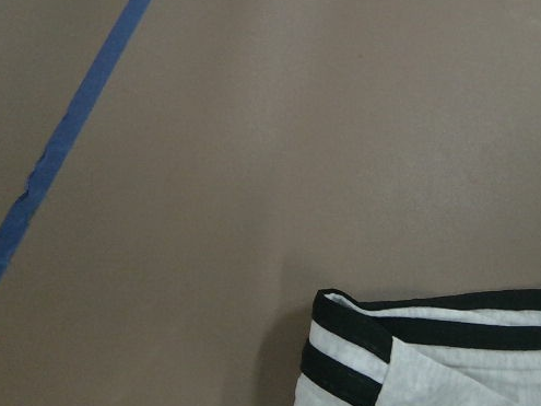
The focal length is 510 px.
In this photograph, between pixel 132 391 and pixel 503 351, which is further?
pixel 503 351

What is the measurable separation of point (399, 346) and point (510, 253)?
3.71 inches

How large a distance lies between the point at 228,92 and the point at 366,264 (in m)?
0.110

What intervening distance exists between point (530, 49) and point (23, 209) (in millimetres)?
303

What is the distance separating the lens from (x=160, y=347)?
0.210 metres

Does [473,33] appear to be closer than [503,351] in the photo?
No

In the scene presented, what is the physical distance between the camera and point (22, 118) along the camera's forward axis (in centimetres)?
23.3

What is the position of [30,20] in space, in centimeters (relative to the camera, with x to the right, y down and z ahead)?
(-11.7, -8.9, 25.1)

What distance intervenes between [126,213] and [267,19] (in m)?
0.134

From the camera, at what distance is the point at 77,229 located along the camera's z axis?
0.220m

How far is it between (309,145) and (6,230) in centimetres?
14.3

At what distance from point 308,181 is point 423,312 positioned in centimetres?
8.2

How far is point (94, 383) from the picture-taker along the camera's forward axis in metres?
0.201

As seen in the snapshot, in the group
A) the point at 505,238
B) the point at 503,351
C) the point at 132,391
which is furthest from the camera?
the point at 505,238

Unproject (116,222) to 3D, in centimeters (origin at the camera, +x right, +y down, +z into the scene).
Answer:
(-6.7, 0.9, 22.5)

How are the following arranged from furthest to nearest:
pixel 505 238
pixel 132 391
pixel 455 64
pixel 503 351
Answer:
pixel 455 64
pixel 505 238
pixel 503 351
pixel 132 391

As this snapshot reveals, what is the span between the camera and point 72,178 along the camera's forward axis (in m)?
0.228

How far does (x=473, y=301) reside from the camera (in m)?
0.243

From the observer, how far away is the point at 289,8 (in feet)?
0.942

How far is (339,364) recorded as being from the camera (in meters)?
0.202

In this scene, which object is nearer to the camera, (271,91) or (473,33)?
(271,91)

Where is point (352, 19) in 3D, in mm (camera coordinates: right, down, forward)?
(48, -107, 294)

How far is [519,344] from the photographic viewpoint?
233 mm
